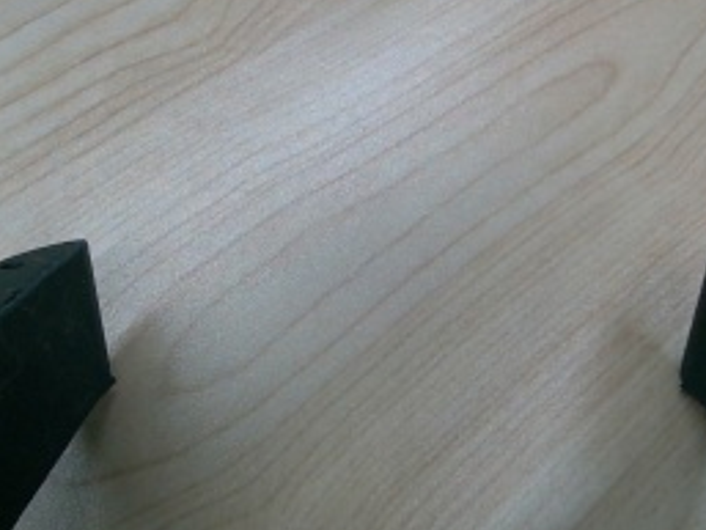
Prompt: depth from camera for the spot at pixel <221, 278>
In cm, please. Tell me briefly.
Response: Close to 10.2 cm.

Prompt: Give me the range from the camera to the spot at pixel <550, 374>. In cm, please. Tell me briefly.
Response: Close to 9.6 cm.

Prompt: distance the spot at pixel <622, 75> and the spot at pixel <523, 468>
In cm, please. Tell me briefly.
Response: Roughly 8.0 cm in a straight line.

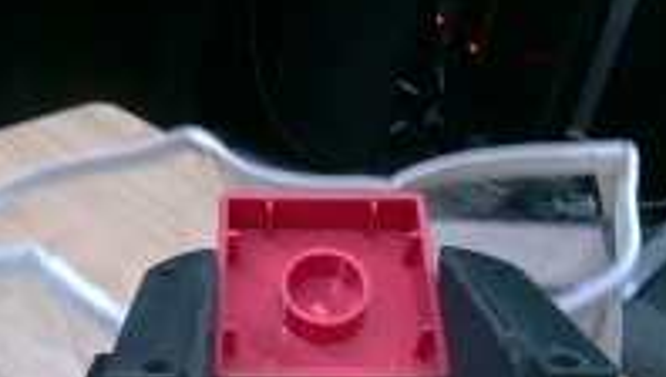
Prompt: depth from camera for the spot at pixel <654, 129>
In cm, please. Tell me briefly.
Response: Close to 201.9 cm.

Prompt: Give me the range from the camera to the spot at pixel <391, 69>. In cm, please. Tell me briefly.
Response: Close to 167.9 cm.

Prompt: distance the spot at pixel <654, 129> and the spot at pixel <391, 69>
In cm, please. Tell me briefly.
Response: Roughly 79.6 cm in a straight line.

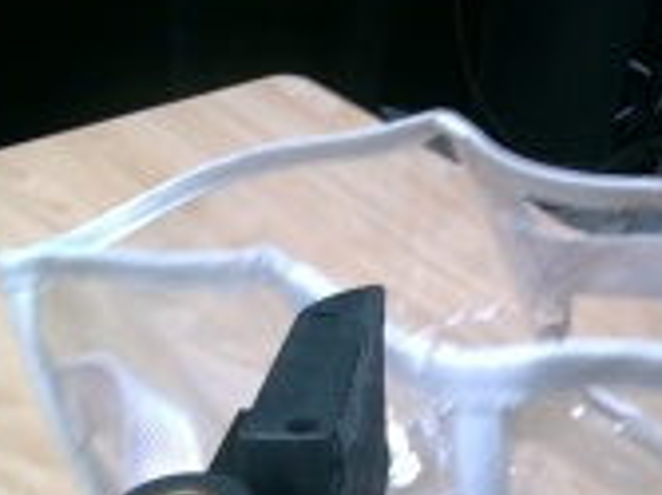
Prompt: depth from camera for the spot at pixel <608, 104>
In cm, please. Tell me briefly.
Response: Close to 165.1 cm.

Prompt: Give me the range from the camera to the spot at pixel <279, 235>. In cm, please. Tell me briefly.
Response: Close to 53.4 cm.

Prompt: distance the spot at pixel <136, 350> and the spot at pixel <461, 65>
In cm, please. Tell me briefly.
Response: Roughly 157.2 cm in a straight line.

